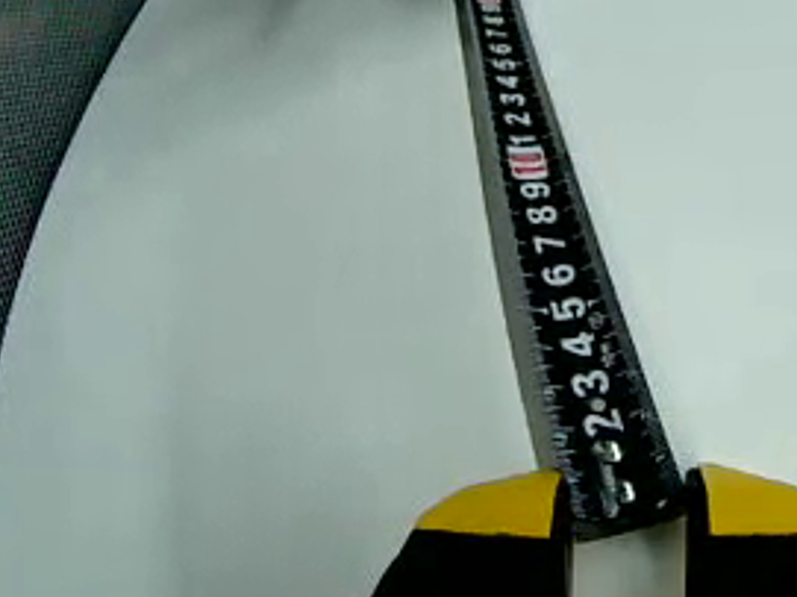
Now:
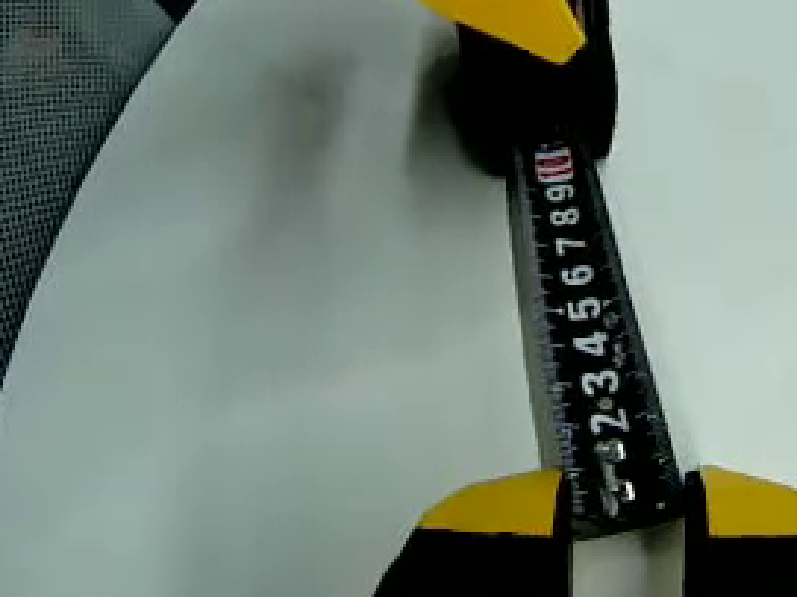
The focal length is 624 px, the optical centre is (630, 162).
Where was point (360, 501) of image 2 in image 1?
[348, 144]
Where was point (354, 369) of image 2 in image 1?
[347, 80]
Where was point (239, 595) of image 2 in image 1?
[254, 221]
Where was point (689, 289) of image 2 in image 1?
[570, 17]
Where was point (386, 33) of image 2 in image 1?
out of view
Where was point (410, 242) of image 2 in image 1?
[384, 16]
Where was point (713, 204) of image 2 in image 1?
out of view
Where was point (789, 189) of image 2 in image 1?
out of view
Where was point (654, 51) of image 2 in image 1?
out of view
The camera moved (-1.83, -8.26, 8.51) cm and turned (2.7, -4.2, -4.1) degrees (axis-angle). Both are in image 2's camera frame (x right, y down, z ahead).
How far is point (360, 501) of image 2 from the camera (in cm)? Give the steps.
In image 1: (348, 144)
Lens distortion: too large to triangulate
Estimated depth ≈ 12.1 cm
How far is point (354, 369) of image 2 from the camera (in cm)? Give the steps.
In image 1: (347, 80)
Lens distortion: too large to triangulate
Estimated depth ≈ 14.6 cm
